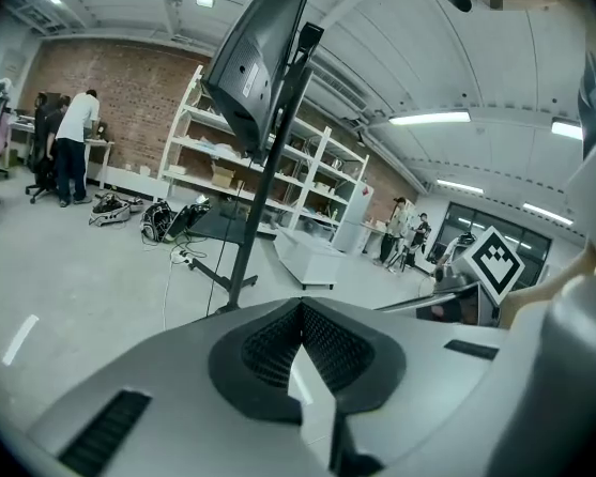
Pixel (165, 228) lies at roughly 1.293m from the camera.
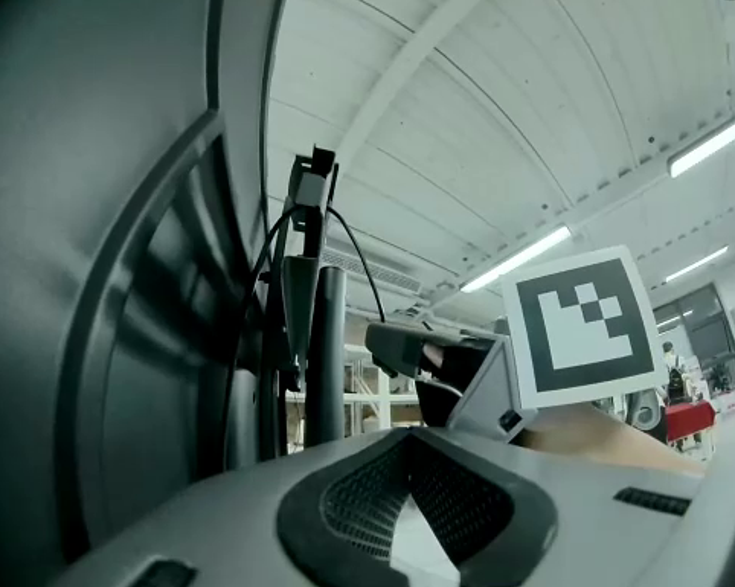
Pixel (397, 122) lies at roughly 1.331m from the camera.
